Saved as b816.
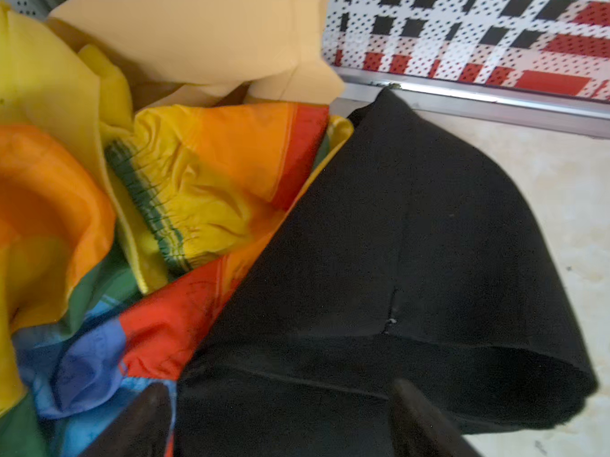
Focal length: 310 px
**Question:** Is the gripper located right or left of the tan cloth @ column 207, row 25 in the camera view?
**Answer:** Right

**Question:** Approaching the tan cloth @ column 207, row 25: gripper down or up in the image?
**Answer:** Up

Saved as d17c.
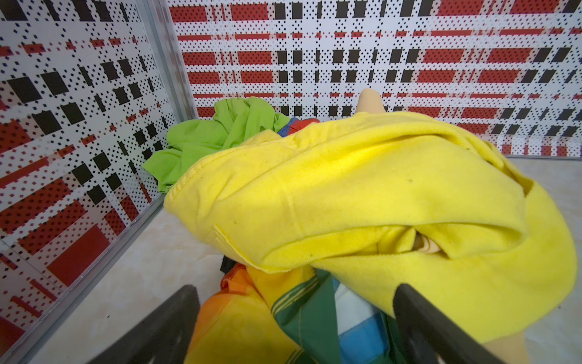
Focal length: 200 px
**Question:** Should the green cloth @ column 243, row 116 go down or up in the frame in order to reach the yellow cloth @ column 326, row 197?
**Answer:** Down

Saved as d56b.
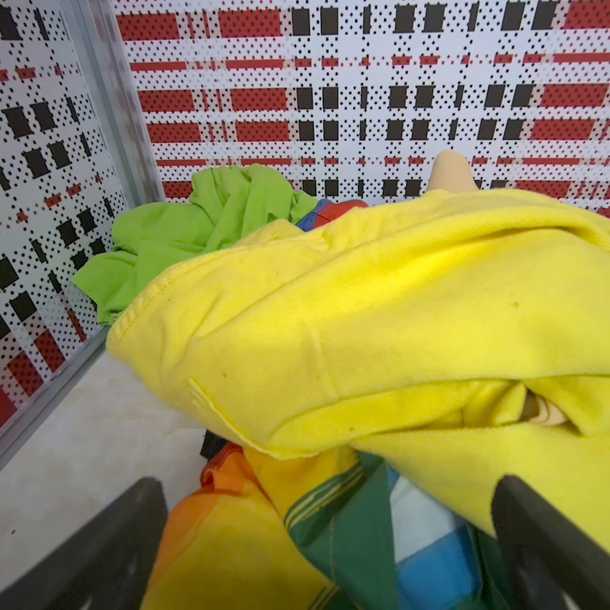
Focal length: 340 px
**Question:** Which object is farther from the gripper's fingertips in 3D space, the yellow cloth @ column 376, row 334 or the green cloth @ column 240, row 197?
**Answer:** The green cloth

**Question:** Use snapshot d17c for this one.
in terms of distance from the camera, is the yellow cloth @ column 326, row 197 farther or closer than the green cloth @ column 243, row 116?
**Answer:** Closer

